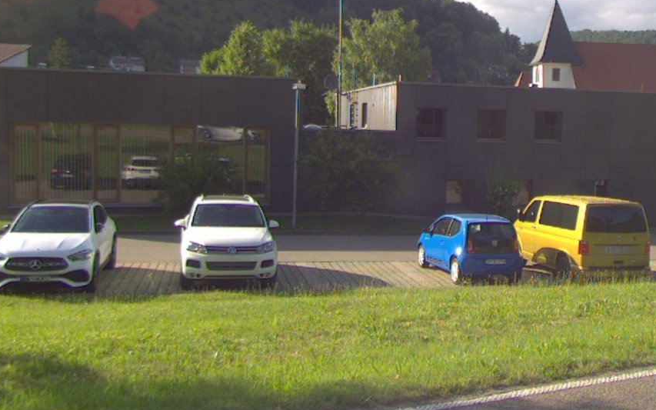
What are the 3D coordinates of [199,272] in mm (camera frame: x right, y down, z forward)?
(-2659, 1369, 16762)

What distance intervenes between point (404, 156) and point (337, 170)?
8.95 ft

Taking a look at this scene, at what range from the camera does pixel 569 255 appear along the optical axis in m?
16.6

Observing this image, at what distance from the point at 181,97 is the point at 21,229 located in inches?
517

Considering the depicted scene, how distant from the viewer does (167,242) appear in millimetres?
21950

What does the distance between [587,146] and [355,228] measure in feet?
37.5

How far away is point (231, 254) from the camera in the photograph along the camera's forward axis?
51.6ft

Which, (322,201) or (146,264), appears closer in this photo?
(146,264)

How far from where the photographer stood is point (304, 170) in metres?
29.0

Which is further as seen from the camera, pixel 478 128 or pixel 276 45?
pixel 276 45

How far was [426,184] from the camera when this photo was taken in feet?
97.6

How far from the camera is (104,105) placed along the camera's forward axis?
2772 centimetres

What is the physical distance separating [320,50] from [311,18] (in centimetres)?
353

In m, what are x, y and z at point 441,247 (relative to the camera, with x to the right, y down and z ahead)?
(2.69, 0.96, 17.63)

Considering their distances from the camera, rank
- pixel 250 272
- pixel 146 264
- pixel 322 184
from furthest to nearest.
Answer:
pixel 322 184, pixel 146 264, pixel 250 272

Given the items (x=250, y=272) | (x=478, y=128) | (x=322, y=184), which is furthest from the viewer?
(x=478, y=128)

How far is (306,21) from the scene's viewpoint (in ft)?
250

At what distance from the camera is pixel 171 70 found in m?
27.9

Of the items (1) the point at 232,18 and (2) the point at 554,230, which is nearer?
(2) the point at 554,230

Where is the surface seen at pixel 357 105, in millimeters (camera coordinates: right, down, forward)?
(1491, -4567, 36034)

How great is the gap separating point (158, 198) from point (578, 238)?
1663 centimetres

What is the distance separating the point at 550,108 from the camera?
3198cm

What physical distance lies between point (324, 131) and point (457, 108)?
5.77m
